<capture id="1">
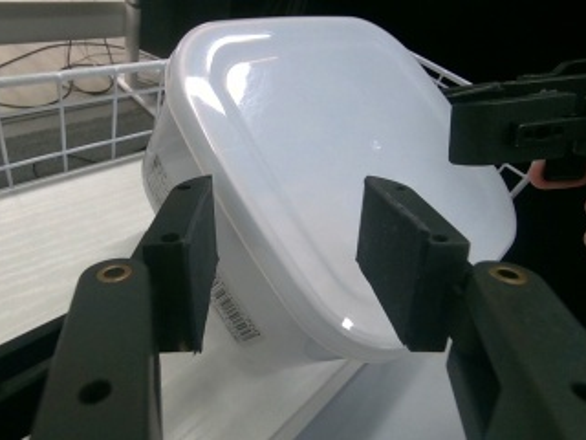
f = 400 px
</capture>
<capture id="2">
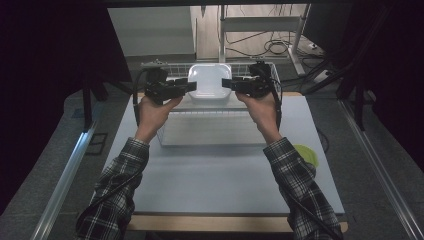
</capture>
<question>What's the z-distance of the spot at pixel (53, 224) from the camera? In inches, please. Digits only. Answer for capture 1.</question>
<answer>15.6</answer>
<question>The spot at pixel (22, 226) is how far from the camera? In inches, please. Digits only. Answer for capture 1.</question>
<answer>15.1</answer>
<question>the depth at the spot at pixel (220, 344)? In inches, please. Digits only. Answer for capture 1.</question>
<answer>13.8</answer>
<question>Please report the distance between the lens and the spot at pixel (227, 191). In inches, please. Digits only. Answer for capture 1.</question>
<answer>6.8</answer>
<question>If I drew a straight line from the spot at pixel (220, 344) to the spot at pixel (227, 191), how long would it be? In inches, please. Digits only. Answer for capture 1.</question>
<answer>8.6</answer>
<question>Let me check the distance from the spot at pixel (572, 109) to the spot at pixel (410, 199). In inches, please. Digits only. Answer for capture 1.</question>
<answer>4.7</answer>
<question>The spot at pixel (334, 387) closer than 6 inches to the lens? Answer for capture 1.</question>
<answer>no</answer>
